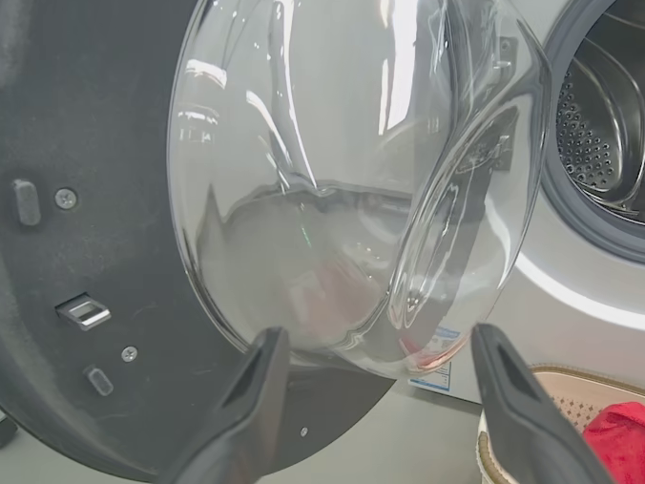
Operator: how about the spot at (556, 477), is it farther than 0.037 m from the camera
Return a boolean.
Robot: True
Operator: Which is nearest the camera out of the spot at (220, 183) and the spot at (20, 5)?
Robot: spot at (20, 5)
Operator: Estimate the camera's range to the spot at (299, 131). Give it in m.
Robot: 0.202
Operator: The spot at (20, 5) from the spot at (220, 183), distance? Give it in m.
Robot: 0.084
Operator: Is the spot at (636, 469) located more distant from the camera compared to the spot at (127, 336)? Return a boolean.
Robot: True
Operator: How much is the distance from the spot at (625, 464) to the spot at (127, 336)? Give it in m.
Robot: 0.455
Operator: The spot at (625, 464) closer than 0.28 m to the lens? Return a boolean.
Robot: False
